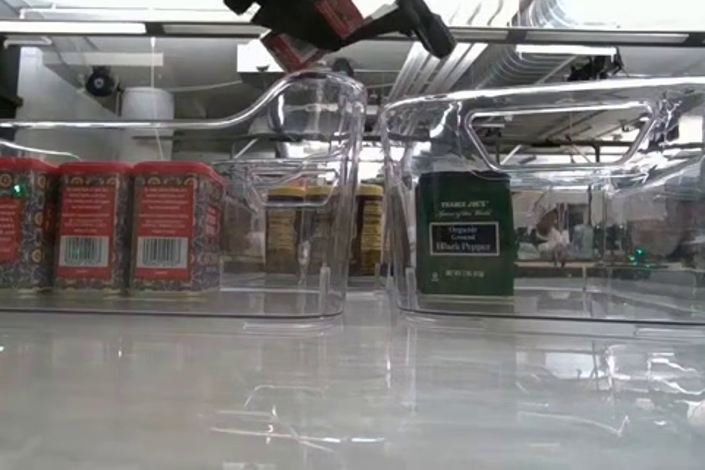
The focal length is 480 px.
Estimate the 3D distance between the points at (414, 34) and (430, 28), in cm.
5.7
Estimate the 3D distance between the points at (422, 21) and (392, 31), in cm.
3.8
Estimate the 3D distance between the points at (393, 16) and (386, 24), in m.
0.009
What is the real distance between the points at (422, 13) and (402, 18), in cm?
2.3
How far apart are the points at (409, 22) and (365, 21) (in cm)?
4.1
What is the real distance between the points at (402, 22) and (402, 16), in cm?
1.5
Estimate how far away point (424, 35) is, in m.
0.42
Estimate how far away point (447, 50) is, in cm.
42.6
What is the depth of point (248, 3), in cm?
34.0
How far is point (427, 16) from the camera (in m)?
0.43
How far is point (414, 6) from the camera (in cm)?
43.2
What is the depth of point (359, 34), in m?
0.43
